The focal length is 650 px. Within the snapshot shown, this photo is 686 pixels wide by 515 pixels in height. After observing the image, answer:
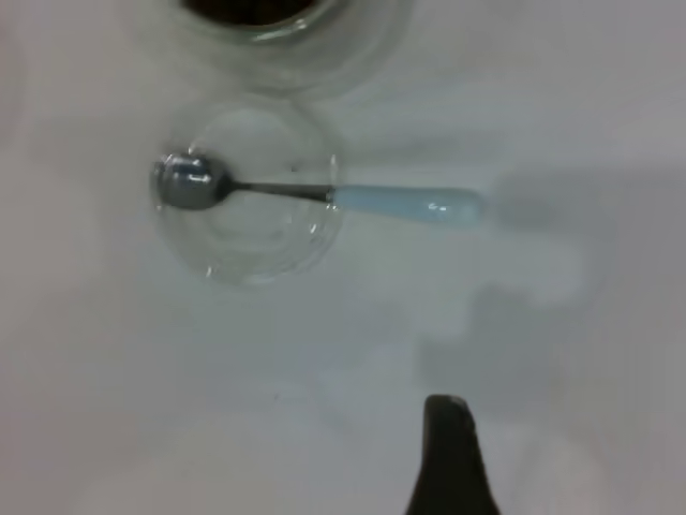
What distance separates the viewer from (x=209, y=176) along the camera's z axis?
0.307 meters

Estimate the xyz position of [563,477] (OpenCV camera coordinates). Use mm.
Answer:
(98, 94, 287)

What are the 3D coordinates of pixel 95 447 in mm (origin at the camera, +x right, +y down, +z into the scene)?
(-119, 91, 324)

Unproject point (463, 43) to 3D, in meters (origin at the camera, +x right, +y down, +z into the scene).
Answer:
(0.056, -0.098, 0.293)

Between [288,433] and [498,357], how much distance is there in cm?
10.3

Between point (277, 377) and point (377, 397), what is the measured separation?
0.048m

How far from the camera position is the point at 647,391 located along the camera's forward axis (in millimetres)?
281

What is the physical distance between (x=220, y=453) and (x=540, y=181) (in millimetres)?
194

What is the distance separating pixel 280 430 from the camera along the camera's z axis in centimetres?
30.8

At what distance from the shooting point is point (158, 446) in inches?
12.53

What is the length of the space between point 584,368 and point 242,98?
0.196m

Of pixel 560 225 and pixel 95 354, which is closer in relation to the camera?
pixel 560 225

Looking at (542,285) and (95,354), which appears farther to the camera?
(95,354)

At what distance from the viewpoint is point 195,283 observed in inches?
12.31

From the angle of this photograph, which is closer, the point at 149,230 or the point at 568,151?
the point at 568,151

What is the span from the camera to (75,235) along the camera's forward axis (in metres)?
0.322

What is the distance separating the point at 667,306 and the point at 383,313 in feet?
0.396

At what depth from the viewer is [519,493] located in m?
0.290

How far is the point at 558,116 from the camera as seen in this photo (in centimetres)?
28.7

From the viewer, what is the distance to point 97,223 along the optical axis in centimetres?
32.0

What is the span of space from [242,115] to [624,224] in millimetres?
177
